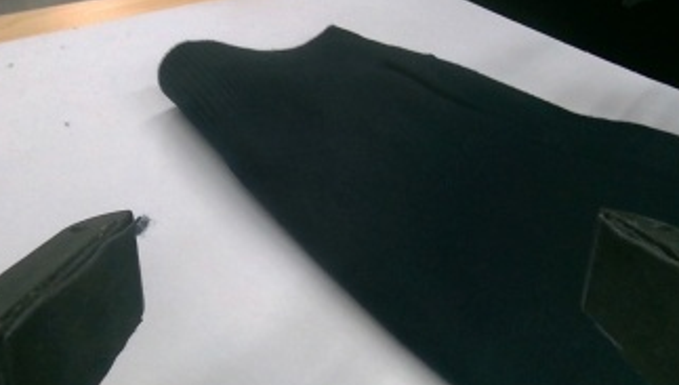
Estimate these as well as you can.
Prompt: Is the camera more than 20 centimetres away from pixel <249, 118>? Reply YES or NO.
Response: YES.

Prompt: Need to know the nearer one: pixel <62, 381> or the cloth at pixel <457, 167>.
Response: Pixel <62, 381>.

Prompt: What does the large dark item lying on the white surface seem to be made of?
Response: It seems to be made of a soft knitted fabric.

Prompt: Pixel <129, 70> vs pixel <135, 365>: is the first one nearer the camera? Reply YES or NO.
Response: NO.

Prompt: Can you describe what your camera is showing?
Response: A large, very dark piece of fabric lies on a white surface, with your two dark gripper fingers at the lower left and right and a strip of tan at the top left edge.

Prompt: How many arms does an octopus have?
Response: An octopus has eight arms.

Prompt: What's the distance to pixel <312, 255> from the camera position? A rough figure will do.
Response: 22 centimetres.

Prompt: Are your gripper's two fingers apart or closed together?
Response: The two fingers are apart, with a wide gap between them.

